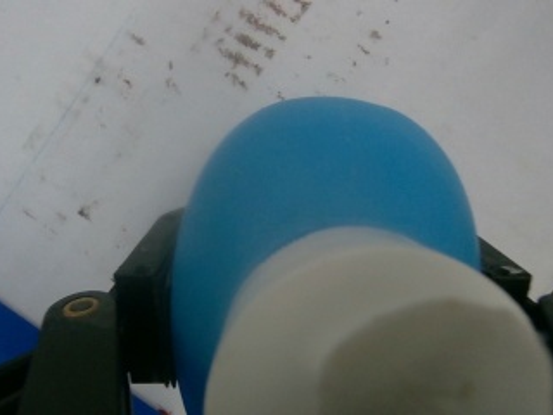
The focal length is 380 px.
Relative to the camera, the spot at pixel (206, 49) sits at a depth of 8.2 inches.
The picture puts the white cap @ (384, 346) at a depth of 2.3 inches.
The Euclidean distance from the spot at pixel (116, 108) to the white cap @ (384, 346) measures 7.9 inches.
